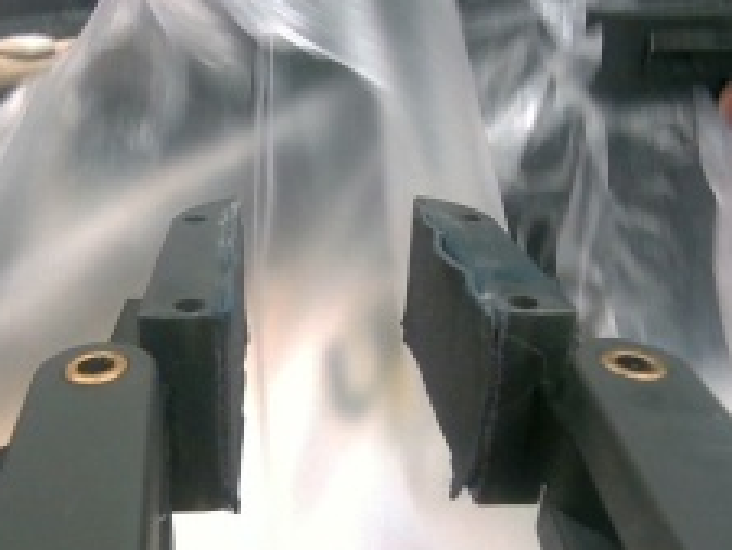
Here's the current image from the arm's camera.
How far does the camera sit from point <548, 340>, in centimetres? about 8.1 cm
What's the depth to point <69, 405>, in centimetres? about 6.5 cm
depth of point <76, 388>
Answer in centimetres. about 6.7 cm
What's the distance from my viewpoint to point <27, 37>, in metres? about 1.293 m
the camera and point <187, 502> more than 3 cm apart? yes
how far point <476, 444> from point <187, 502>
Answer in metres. about 0.036 m
